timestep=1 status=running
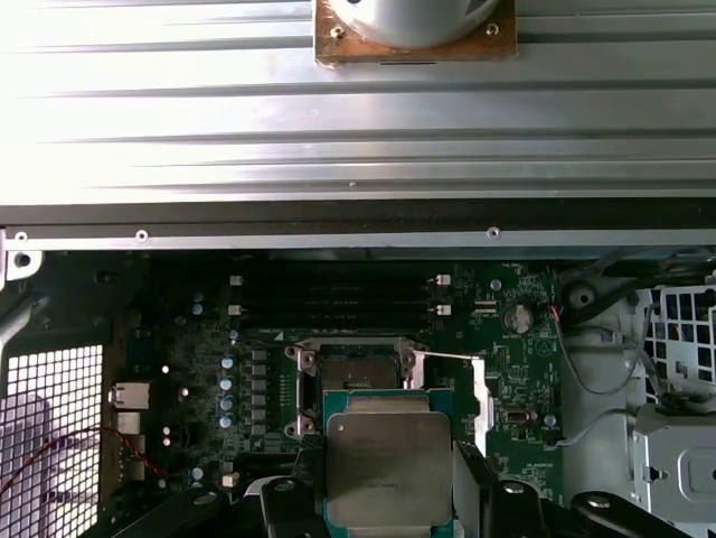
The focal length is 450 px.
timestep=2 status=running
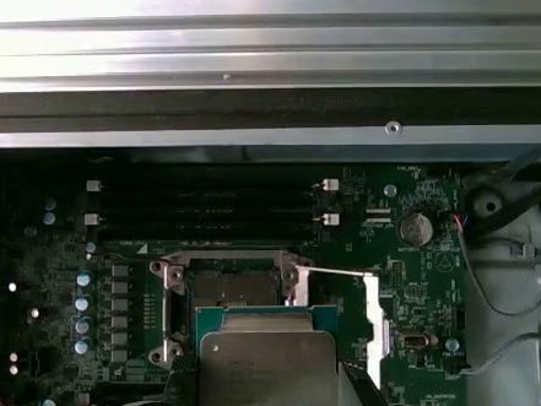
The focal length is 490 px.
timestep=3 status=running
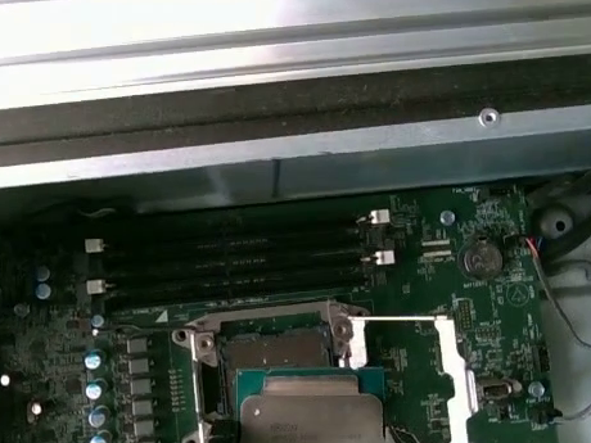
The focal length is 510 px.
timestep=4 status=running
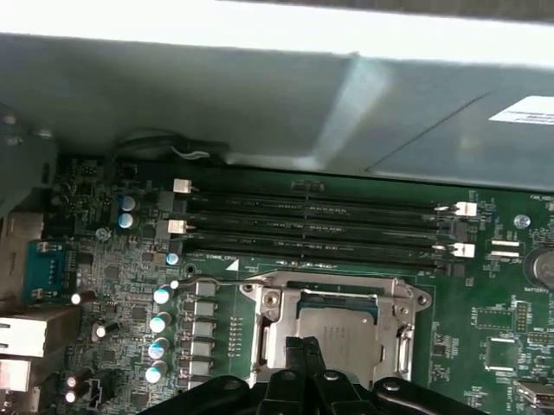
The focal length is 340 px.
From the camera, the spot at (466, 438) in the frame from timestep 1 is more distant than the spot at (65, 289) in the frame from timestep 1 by 3.7 inches.
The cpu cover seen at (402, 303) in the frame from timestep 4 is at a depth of 7.0 inches.
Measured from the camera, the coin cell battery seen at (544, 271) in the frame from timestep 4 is 7.0 inches away.
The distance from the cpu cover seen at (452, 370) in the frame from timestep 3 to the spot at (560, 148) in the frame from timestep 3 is 4.0 inches.
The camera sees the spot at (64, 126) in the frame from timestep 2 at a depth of 6.1 inches.
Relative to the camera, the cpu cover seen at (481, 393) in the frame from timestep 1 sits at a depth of 10.2 inches.
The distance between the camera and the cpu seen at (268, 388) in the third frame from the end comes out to 6.1 inches.
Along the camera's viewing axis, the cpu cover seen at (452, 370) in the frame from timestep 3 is 8.5 inches out.
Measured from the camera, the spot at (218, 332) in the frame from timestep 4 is 7.3 inches away.
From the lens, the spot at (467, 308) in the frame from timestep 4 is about 7.3 inches away.
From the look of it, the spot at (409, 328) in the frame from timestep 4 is 7.0 inches from the camera.
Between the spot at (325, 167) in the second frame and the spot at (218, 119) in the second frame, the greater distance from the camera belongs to the spot at (325, 167) in the second frame.
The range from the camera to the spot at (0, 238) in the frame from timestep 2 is 11.8 inches.
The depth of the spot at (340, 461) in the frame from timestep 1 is 6.0 inches.
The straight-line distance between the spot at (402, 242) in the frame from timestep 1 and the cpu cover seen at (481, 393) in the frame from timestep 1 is 5.2 inches.
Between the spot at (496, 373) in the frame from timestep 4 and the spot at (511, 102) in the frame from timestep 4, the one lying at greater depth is the spot at (496, 373) in the frame from timestep 4.
